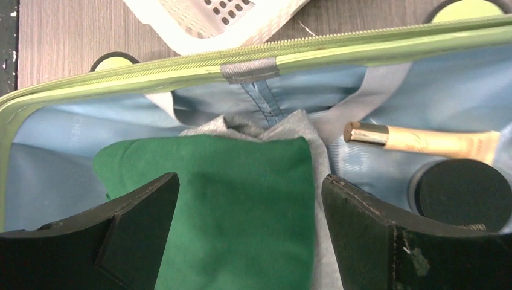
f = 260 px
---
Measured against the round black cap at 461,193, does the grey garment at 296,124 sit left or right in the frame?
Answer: Left
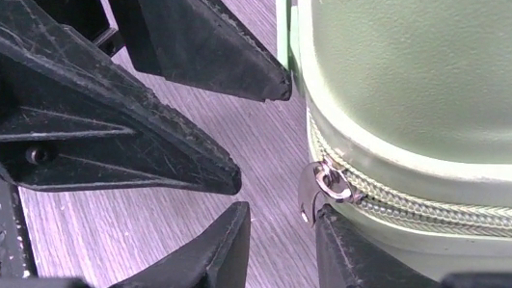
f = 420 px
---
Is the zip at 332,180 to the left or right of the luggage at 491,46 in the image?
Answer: Left
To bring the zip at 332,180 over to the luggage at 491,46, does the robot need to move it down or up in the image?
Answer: Up
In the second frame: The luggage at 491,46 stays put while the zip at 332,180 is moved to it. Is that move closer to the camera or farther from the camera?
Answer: Closer
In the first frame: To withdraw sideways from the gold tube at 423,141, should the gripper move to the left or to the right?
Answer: Left
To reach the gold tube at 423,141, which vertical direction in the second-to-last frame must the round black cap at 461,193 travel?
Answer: Up
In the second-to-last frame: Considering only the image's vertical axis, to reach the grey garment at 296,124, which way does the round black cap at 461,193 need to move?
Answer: Up
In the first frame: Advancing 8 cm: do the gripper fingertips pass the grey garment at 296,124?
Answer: Yes
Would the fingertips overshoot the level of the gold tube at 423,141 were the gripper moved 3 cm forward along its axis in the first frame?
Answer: No
